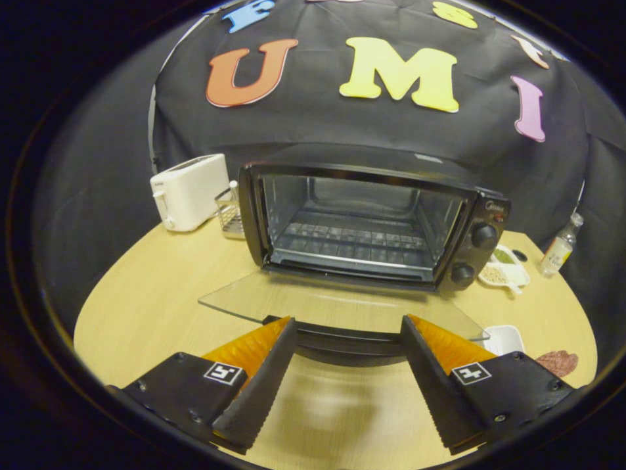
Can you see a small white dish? yes
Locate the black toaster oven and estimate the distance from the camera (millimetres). (372, 225), 401 mm
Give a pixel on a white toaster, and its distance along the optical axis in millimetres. (189, 191), 420 mm
